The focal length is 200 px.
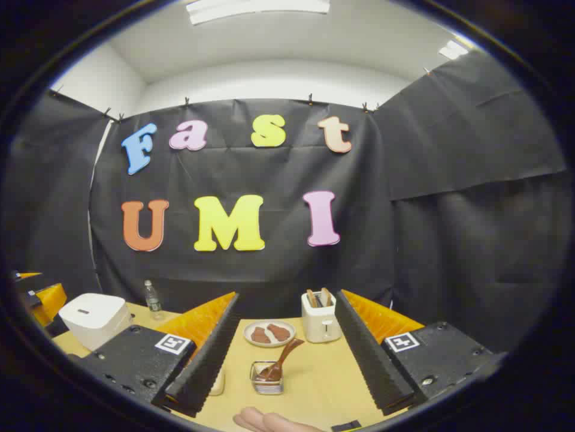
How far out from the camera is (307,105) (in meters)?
1.060

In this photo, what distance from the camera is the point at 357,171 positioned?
0.999 metres

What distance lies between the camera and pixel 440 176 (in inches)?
25.86

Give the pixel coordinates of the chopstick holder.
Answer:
(267, 379)

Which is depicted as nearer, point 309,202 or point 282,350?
point 282,350

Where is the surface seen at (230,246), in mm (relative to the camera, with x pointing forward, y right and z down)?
(911, -280, 173)

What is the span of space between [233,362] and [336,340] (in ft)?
1.236

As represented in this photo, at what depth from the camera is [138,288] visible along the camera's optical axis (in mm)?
768

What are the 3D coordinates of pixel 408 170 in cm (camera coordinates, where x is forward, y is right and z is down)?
(85.3, 64.6, -27.6)

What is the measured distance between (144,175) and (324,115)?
3.806ft

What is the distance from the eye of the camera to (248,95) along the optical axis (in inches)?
42.62

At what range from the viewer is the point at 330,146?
3.326 ft

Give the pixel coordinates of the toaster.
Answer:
(320, 321)

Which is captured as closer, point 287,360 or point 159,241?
point 287,360

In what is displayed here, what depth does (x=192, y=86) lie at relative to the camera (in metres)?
1.165

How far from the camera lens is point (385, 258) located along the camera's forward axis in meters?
0.950

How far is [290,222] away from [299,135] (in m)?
0.571

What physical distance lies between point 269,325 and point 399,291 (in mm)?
724

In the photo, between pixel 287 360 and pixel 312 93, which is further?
pixel 312 93
